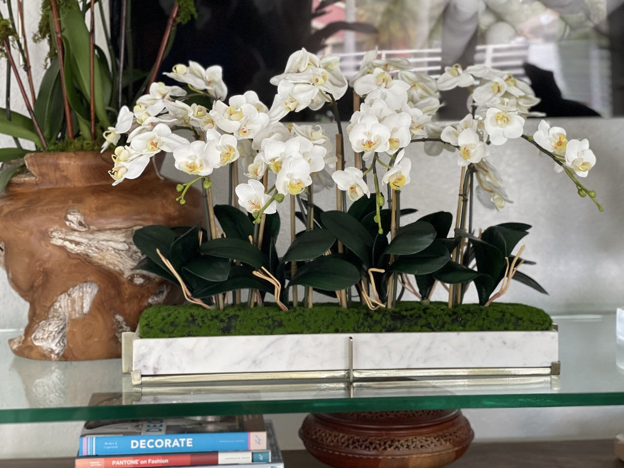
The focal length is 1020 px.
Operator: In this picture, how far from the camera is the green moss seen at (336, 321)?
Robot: Approx. 1.44 m
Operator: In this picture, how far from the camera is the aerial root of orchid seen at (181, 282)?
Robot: Approx. 1.42 m
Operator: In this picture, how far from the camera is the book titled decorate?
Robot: Approx. 1.38 m
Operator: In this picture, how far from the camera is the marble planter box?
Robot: Approx. 1.42 m
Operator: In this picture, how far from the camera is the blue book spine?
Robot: Approx. 1.38 m
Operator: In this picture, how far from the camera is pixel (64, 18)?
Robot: Approx. 1.51 m
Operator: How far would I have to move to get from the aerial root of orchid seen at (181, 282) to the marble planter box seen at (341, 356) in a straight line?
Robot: Approx. 0.25 m
